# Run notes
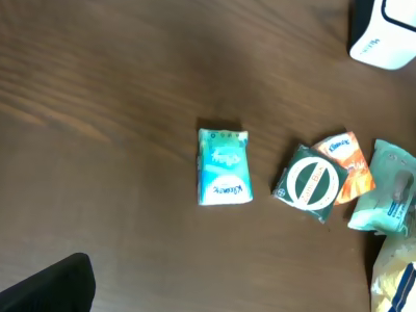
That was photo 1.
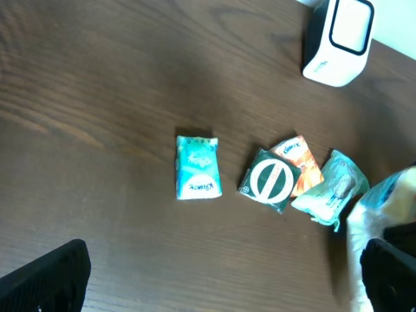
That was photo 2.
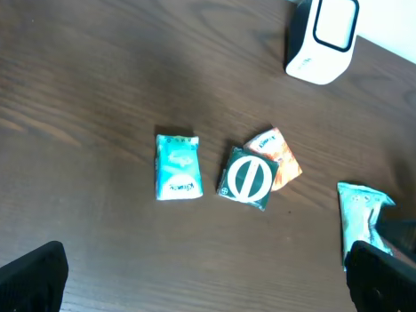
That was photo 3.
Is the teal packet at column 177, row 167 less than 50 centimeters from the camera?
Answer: Yes
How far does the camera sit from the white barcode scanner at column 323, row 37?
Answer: 41.8 centimeters
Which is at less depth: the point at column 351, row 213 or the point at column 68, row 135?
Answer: The point at column 68, row 135
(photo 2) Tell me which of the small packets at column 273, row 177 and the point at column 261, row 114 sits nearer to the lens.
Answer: The small packets at column 273, row 177
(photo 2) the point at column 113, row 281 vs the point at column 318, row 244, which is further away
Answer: The point at column 318, row 244
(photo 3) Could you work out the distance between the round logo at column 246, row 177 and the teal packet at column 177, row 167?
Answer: 8.8 centimeters
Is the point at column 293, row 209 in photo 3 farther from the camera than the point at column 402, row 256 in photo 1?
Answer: Yes
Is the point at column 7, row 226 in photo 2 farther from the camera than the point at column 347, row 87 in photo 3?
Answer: No
